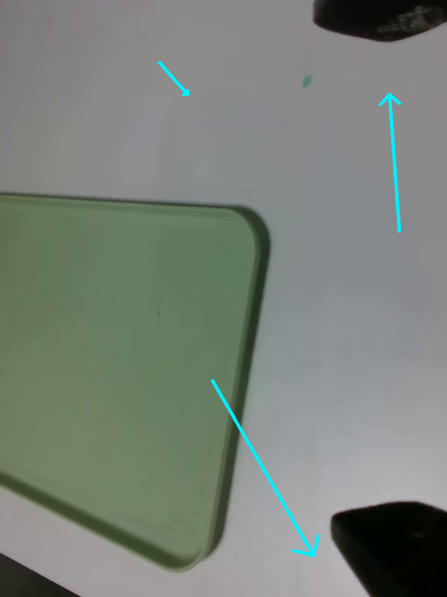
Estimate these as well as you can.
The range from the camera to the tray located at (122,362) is 46 cm.
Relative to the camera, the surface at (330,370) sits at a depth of 37 cm.
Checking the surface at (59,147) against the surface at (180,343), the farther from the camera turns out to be the surface at (59,147).
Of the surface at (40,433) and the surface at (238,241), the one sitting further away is the surface at (40,433).
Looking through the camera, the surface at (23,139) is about 57 cm away.
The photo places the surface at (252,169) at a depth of 42 cm.
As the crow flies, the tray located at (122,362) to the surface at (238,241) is 14 cm.
